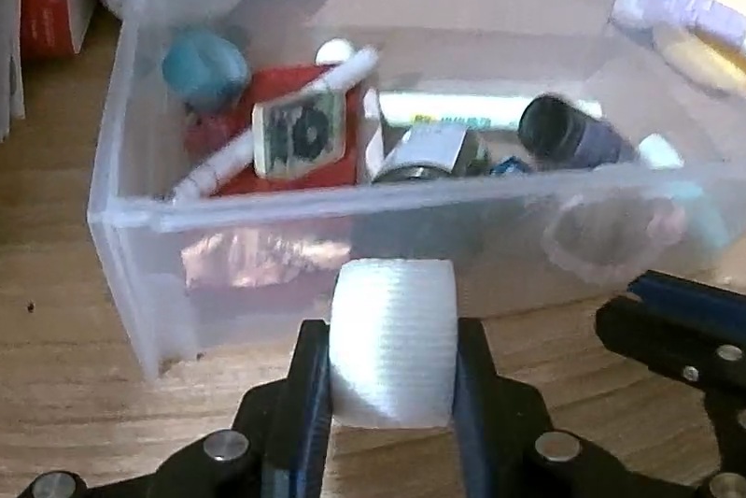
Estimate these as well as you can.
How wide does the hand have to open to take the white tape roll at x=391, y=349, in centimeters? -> Close to 2.5 cm.
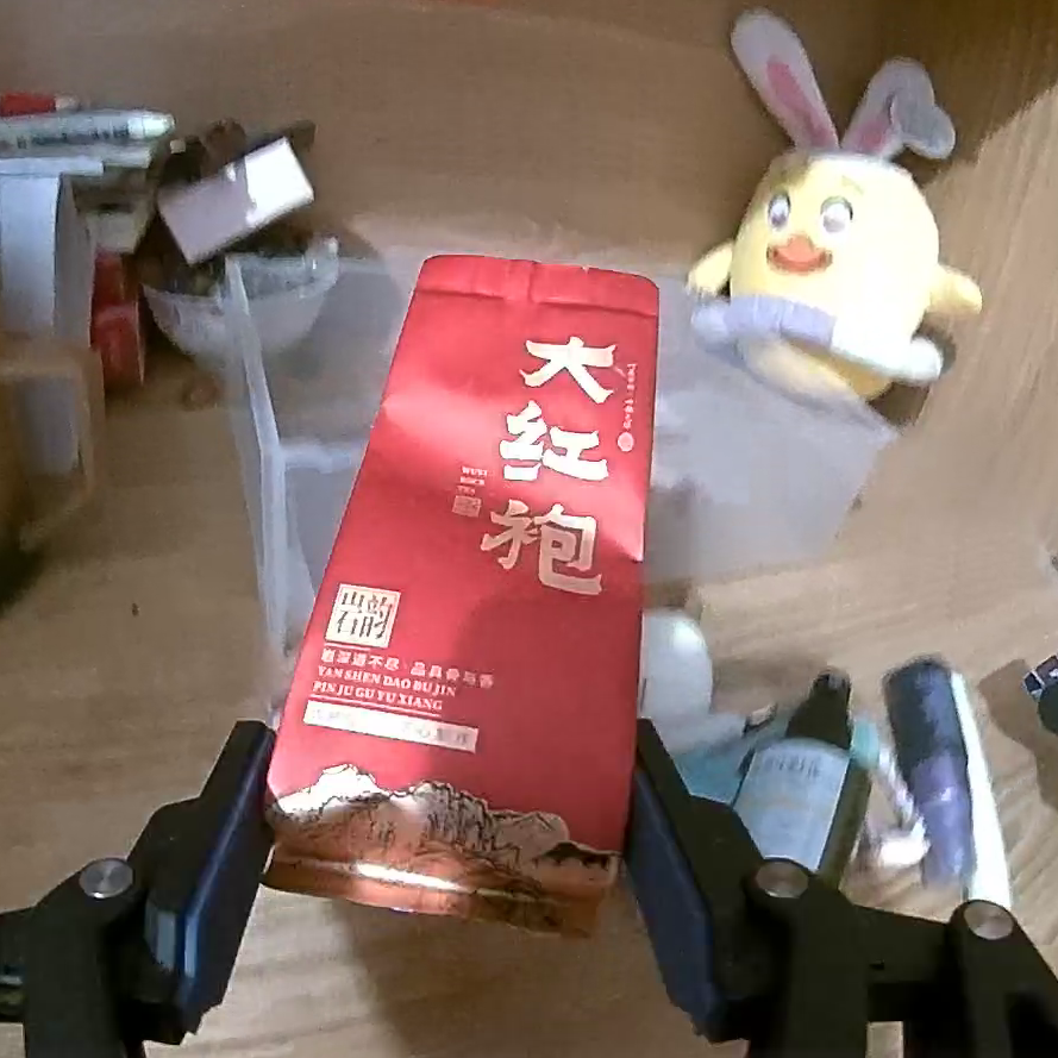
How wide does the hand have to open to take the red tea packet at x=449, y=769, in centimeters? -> Close to 5.3 cm.
